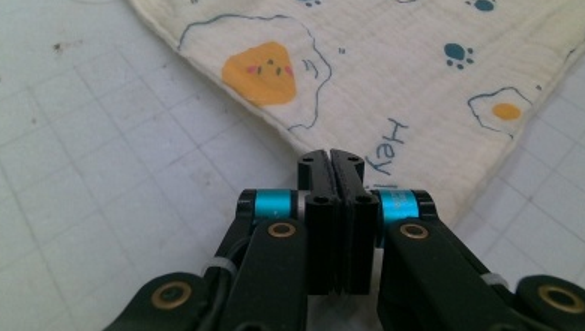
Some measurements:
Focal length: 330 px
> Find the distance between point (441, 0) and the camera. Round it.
around 18 centimeters
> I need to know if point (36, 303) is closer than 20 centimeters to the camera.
yes
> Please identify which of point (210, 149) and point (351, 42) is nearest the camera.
point (210, 149)
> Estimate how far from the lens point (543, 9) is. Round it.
around 18 centimeters
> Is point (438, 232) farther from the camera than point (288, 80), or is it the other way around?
point (288, 80)
